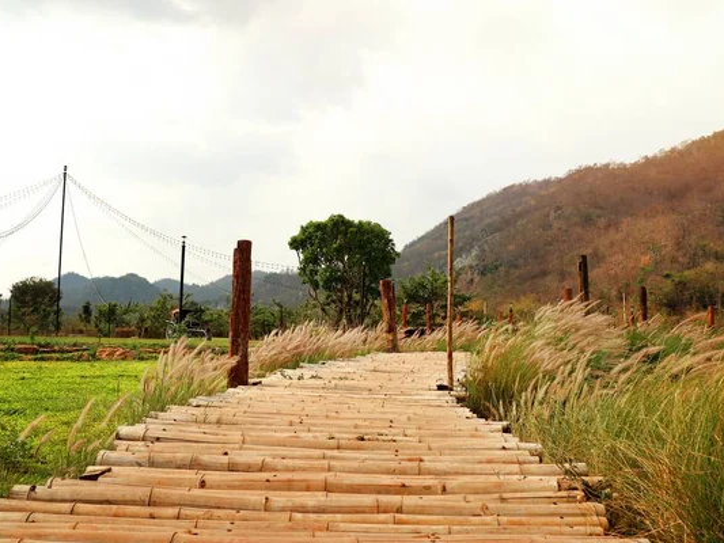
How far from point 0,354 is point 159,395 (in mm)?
11699

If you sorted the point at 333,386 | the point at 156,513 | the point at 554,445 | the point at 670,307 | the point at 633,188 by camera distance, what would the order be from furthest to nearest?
1. the point at 633,188
2. the point at 670,307
3. the point at 333,386
4. the point at 554,445
5. the point at 156,513

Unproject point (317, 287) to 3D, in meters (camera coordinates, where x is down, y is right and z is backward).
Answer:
(0.80, -2.28, -32.58)

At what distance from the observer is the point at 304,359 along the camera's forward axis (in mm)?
9094

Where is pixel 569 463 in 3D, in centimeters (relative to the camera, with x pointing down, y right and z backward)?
(95, 102, -312)

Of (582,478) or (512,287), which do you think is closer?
(582,478)

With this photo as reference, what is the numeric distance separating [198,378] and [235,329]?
3.71 ft

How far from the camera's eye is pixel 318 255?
32.7m

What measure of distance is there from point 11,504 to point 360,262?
2975cm

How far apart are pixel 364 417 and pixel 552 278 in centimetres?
4498

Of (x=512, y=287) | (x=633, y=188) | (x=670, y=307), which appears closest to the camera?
(x=670, y=307)

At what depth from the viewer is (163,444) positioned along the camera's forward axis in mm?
3381

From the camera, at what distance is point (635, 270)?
39.5 m

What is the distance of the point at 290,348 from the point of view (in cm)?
850

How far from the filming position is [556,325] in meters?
6.57

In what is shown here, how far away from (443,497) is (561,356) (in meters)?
3.62

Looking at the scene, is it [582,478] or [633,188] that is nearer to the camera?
[582,478]

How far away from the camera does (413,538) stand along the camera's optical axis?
89.1 inches

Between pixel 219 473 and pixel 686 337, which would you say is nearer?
pixel 219 473

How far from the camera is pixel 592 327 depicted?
668cm

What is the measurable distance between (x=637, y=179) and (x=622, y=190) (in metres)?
2.91

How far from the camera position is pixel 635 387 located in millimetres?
4706

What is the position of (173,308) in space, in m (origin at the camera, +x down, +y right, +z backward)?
(1.99, -10.02, -34.03)
